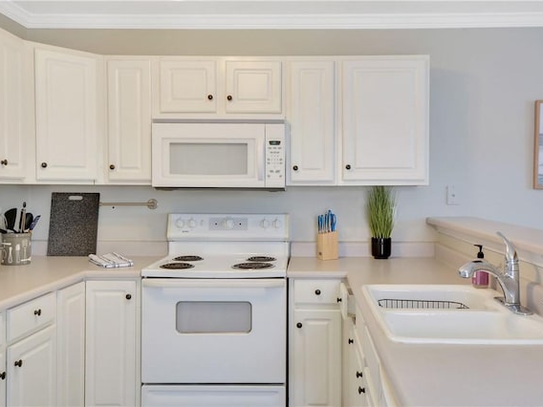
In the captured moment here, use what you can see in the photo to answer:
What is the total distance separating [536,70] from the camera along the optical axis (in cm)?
266

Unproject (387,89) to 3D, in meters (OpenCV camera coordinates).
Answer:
(0.64, -0.63, 2.42)

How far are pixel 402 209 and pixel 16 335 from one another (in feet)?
6.99

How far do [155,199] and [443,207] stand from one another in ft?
5.87

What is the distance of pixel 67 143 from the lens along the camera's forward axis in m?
2.45

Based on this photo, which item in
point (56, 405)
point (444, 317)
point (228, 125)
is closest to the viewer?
point (444, 317)

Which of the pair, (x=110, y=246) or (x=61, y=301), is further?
(x=110, y=246)

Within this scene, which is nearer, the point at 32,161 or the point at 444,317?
the point at 444,317

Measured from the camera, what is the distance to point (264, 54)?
8.91ft

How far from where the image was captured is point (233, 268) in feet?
7.39

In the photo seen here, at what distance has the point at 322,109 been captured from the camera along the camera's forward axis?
8.05 feet

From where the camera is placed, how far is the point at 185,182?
2.42 m

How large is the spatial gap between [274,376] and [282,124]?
1.31 m

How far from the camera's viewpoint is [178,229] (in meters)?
2.68

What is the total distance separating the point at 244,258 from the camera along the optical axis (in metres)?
2.58

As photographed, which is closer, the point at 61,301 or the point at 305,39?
the point at 61,301

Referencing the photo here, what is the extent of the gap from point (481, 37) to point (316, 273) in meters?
1.77

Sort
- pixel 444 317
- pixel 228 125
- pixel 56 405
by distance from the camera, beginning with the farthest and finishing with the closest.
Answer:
1. pixel 228 125
2. pixel 56 405
3. pixel 444 317

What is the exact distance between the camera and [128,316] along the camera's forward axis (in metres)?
2.24

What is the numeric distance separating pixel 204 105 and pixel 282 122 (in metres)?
0.45

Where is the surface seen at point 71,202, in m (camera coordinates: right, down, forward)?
(-1.26, -0.01, 2.78)

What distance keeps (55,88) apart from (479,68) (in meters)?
2.47

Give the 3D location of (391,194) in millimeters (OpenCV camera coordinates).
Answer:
(741, -56, 2723)
